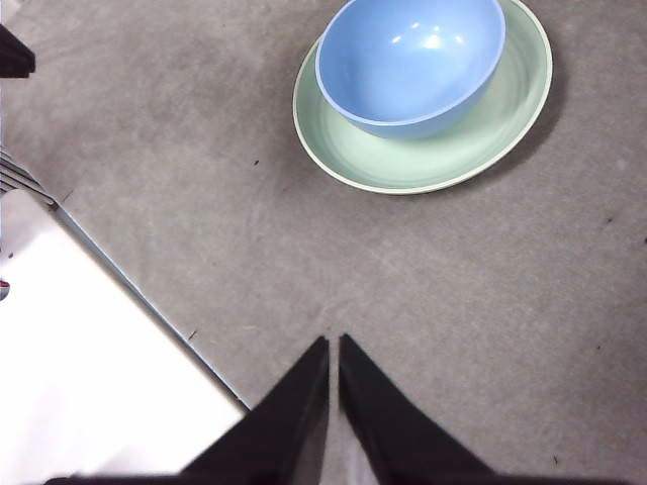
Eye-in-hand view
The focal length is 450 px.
Distance (the plate near 445,156, the bowl near 409,61) = 9.1 cm
range delta point 105,119 minus point 559,140 = 15.7 cm
the bowl near 409,61 camera range = 37.5 cm
distance camera to the plate near 445,156 = 34.6 cm
deeper object, point 73,143 vs point 404,323 = point 73,143
lens-to-point 471,133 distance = 34.5 cm
